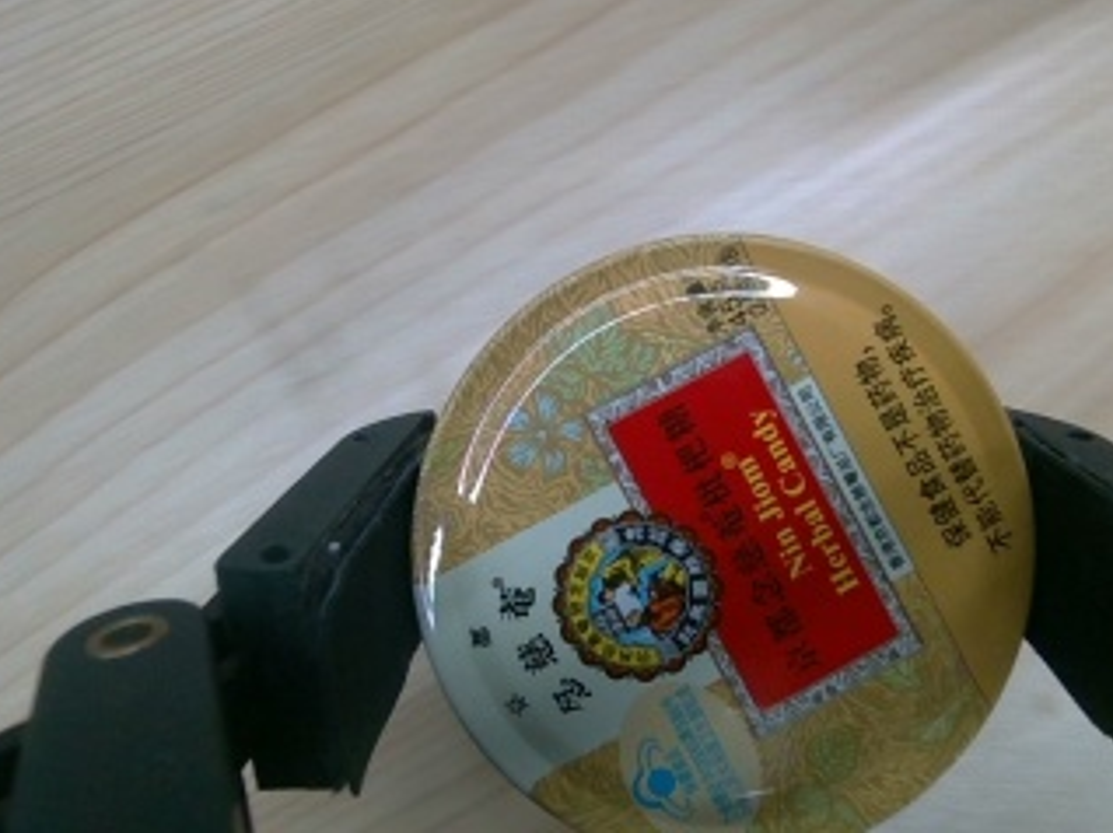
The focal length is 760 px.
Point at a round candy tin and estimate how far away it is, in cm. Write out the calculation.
Position in the image: (722, 540)
Endpoints: (414, 532), (1030, 532)
Size in pixels = 1030 - 414 = 616 px
Physical size ≈ 6.4 cm
Depth = focal length * physical size / size in pixels = 760 * 6.4 / 616 = 7.9 cm
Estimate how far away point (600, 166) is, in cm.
14.1
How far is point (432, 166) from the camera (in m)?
0.14
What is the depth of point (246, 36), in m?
0.14
